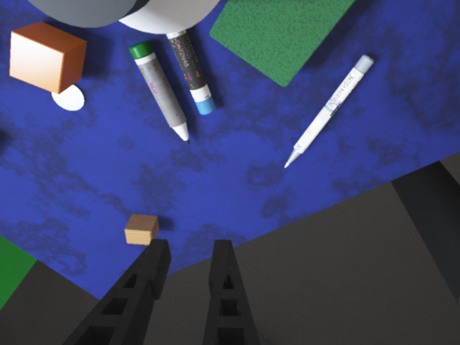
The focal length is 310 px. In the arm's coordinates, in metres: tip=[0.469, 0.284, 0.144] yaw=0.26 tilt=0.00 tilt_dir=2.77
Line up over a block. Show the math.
Block: at (46, 57)
Where the gripper would land: (232, 82)
Error right in the picture ≈ -0.119 m
Error up in the picture ≈ 0.028 m
Picture right, in the arm's axes = (cos(yaw), sin(yaw)) = (cos(0.26), sin(0.26)) = (0.966, 0.257)
Picture up, in the arm's axes = (-sin(yaw), cos(yaw)) = (-0.257, 0.966)
Move = error right × picture right + error up × picture up = -0.119 × (0.966, 0.257) + 0.028 × (-0.257, 0.966) = (-0.122, -0.004) m
Goal = tip + move = (0.469, 0.284) + (-0.122, -0.004) = (0.347, 0.280) m
Distance to move = √((-0.122)² + (-0.004)²) = 0.122 m
Already lined up (within 0.02 m)? 0.122 ≥ 0.02, so no
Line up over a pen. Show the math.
Pen: at (332, 106)
Where the gripper would land: (232, 82)
Error right in the picture ≈ 0.080 m
Error up in the picture ≈ -0.016 m
Picture right, in the arm's axes = (cos(yaw), sin(yaw)) = (cos(0.26), sin(0.26)) = (0.966, 0.257)
Picture up, in the arm's axes = (-sin(yaw), cos(yaw)) = (-0.257, 0.966)
Move = error right × picture right + error up × picture up = 0.080 × (0.966, 0.257) + (-0.016) × (-0.257, 0.966) = (0.081, 0.005) m
Goal = tip + move = (0.469, 0.284) + (0.081, 0.005) = (0.550, 0.289) m
Distance to move = √(0.081² + 0.005²) = 0.081 m
Already lined up (within 0.02 m)? 0.081 ≥ 0.02, so no
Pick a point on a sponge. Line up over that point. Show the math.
Sponge: at (290, 8)
Where the gripper would land: (232, 82)
Error right in the picture ≈ 0.040 m
Error up in the picture ≈ 0.059 m
Picture right, in the arm's axes = (cos(yaw), sin(yaw)) = (cos(0.26), sin(0.26)) = (0.966, 0.257)
Picture up, in the arm's axes = (-sin(yaw), cos(yaw)) = (-0.257, 0.966)
Move = error right × picture right + error up × picture up = 0.040 × (0.966, 0.257) + 0.059 × (-0.257, 0.966) = (0.023, 0.067) m
Goal = tip + move = (0.469, 0.284) + (0.023, 0.067) = (0.492, 0.351) m
Distance to move = √(0.023² + 0.067²) = 0.071 m
Already lined up (within 0.02 m)? 0.071 ≥ 0.02, so no
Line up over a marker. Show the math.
Marker: at (191, 71)
Where the gripper would land: (232, 82)
Error right in the picture ≈ -0.029 m
Error up in the picture ≈ 0.013 m
Picture right, in the arm's axes = (cos(yaw), sin(yaw)) = (cos(0.26), sin(0.26)) = (0.966, 0.257)
Picture up, in the arm's axes = (-sin(yaw), cos(yaw)) = (-0.257, 0.966)
Move = error right × picture right + error up × picture up = -0.029 × (0.966, 0.257) + 0.013 × (-0.257, 0.966) = (-0.031, 0.005) m
Goal = tip + move = (0.469, 0.284) + (-0.031, 0.005) = (0.438, 0.289) m
Distance to move = √((-0.031)² + 0.005²) = 0.031 m
Already lined up (within 0.02 m)? 0.031 ≥ 0.02, so no
